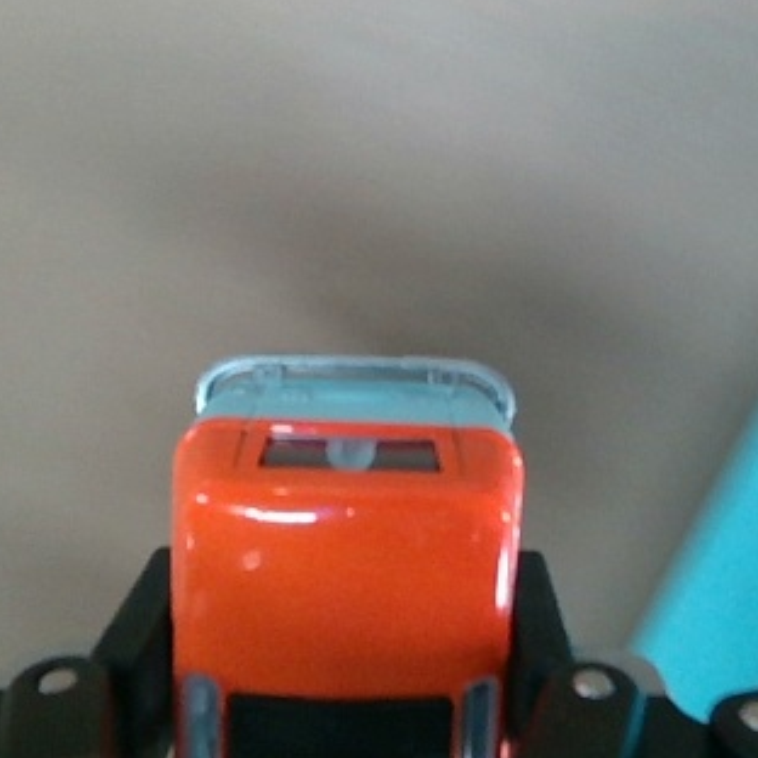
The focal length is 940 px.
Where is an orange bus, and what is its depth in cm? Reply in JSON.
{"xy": [348, 489], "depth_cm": 12.4}
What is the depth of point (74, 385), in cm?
31.8
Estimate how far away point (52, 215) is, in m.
0.306
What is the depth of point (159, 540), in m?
0.328
